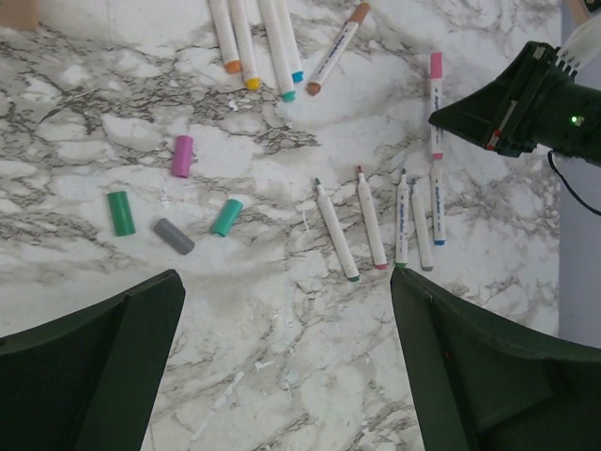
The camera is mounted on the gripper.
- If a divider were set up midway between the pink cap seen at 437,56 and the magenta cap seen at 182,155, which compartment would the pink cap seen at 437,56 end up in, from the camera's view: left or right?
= right
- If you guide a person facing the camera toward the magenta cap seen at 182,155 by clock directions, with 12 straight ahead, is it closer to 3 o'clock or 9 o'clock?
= 3 o'clock
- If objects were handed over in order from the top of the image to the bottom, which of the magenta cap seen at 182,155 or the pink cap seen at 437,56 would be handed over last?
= the magenta cap
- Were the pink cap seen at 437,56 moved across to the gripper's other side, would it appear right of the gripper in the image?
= no
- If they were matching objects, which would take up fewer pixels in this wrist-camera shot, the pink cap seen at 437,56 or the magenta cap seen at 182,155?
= the pink cap
